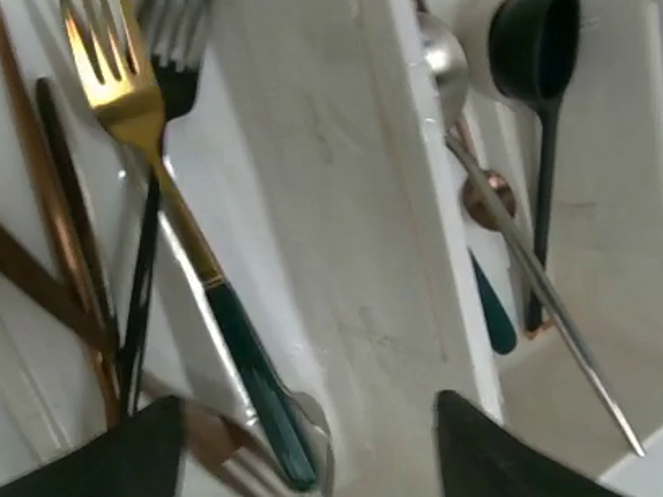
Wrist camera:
> If things can only be pushed rightward in the camera's view, which of the silver spoon at (446,56) or the dark green handle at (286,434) should be pushed to widen the gap between them?
The silver spoon.
> If I poke the left side of the silver spoon at (446,56), as seen in the image, does it move closer to the dark green handle?
No.
